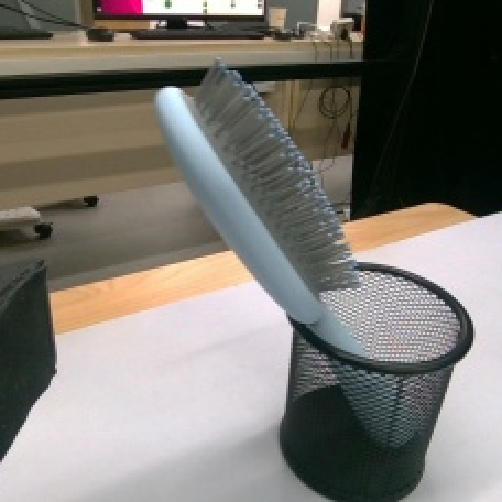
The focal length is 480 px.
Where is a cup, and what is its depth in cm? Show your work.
Pixel: (364, 399)
Edge pixels: (292, 356), (438, 411)
Apparent size = √((438 − 292)² + (411 − 356)²) = 156 px
True size ≈ 7.4 cm
Distance from the camera = focal length × true size / apparent size = 480 × 7.4 / 156 = 22.8 cm
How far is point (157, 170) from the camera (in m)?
1.502
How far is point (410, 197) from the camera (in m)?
1.535
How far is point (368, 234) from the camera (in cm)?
57.0
